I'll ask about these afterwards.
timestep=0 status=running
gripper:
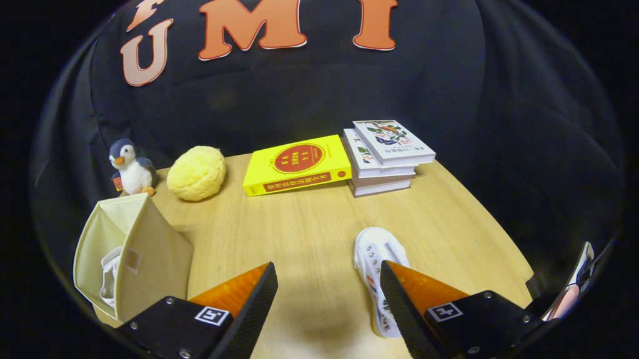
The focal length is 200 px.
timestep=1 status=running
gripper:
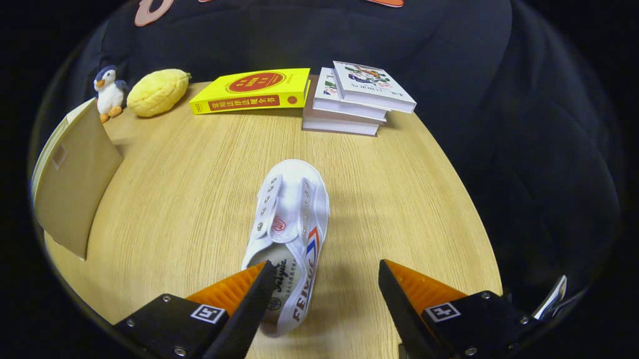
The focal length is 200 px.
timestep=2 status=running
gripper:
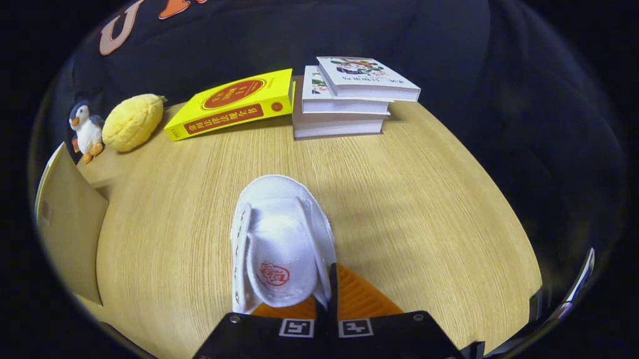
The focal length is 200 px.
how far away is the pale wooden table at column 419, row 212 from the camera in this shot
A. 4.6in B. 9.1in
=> B.
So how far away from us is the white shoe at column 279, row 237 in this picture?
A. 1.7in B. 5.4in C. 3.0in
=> B.
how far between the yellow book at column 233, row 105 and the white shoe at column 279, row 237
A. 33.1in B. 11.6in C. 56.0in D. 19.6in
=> B.
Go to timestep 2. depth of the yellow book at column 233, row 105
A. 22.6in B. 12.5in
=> B.
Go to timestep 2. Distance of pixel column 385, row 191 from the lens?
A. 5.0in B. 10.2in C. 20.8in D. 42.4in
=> B.
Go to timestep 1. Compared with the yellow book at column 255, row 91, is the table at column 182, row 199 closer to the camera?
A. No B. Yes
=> B.
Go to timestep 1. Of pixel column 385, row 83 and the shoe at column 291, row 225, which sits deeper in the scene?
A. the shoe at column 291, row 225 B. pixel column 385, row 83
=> B.
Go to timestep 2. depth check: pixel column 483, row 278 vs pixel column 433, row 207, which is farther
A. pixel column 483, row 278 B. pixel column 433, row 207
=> B.
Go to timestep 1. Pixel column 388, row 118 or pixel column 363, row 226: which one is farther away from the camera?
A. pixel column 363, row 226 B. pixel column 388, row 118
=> B.
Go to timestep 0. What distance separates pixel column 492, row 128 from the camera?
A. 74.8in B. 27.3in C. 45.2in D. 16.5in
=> B.
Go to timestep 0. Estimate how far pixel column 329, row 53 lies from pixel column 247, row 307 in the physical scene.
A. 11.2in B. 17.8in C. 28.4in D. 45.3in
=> C.
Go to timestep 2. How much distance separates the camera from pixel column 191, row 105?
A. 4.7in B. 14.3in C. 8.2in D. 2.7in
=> B.
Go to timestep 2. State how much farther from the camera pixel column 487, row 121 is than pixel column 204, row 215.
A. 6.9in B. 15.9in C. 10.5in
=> B.
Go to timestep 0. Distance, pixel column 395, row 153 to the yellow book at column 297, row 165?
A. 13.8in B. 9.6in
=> B.
